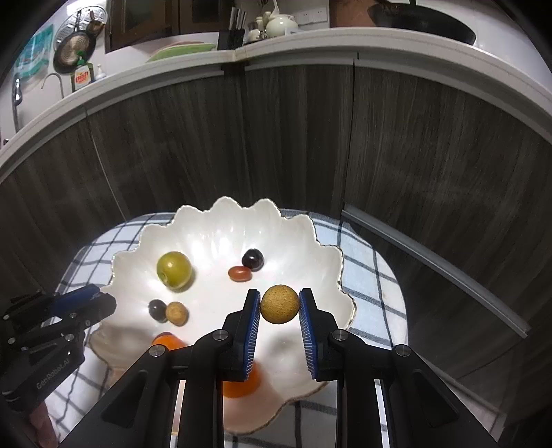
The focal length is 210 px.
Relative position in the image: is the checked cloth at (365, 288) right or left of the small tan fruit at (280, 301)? right
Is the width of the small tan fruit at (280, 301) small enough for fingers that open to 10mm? No.
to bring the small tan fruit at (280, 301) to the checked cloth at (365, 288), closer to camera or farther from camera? farther
